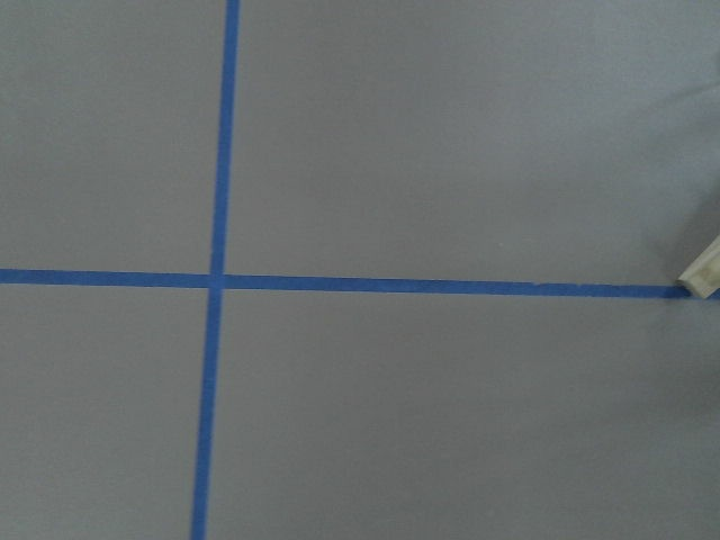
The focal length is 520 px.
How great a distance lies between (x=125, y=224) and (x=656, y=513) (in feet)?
1.45

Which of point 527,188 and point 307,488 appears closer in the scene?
point 307,488

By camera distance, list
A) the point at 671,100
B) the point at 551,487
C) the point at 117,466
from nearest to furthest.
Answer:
the point at 117,466, the point at 551,487, the point at 671,100

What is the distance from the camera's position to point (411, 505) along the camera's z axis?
37.2 cm

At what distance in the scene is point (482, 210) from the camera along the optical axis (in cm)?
39.7

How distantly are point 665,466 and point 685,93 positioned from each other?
0.960ft

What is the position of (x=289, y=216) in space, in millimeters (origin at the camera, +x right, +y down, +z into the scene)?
(-52, -41, 383)

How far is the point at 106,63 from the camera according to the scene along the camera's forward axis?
38.1cm

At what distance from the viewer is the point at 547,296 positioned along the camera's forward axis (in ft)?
1.29

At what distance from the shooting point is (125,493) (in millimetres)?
356

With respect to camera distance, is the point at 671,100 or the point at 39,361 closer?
the point at 39,361

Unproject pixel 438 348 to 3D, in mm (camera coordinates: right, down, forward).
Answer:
(57, 55, 384)

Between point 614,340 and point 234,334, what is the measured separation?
28.3 centimetres

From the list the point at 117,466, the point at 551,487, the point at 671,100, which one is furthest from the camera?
the point at 671,100

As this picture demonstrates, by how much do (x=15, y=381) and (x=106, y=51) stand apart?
24.3 centimetres

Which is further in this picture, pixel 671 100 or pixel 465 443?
pixel 671 100

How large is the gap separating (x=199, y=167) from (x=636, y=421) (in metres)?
0.38

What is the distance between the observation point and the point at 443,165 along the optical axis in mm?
397

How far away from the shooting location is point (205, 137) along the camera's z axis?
383mm

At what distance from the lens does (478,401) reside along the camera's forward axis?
38.4 cm

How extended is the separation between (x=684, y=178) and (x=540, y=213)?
0.12 meters

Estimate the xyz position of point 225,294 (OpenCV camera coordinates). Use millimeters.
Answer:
(-96, 15, 374)

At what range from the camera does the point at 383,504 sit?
37.1cm
